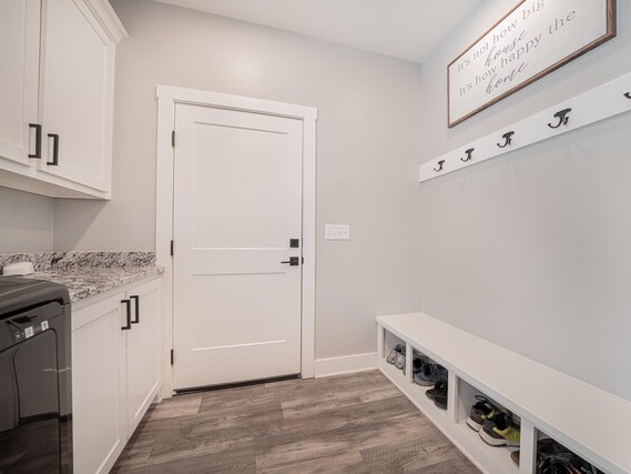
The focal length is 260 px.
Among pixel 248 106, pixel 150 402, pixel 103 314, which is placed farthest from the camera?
pixel 248 106

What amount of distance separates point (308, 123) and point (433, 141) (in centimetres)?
105

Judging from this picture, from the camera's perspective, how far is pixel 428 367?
1791 mm

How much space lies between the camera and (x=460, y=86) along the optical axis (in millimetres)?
1836

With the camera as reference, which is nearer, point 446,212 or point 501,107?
point 501,107

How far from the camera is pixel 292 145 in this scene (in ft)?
6.63

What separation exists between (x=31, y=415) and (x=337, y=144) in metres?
2.05

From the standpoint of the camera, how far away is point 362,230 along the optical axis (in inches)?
84.8

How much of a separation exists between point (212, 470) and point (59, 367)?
88 cm

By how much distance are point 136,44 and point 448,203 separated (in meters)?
2.44

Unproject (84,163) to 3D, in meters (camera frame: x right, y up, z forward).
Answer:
(-1.23, 0.40, 1.49)

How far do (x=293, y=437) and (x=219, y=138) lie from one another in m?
1.93

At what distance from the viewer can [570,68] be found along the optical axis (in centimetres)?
119

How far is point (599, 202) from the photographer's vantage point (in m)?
1.07

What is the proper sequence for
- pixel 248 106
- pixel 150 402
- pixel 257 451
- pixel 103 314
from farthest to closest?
pixel 248 106 > pixel 150 402 > pixel 257 451 > pixel 103 314

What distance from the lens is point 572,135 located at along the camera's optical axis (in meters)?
1.17

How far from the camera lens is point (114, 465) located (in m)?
1.28

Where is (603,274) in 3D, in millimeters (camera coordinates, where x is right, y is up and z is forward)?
(1246, -162, 1050)

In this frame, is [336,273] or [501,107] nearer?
[501,107]

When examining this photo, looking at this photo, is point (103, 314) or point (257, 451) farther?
point (257, 451)

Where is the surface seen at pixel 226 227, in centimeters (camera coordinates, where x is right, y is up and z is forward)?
(-63, 7, 192)

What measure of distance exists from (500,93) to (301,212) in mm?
1504

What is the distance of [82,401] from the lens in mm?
960
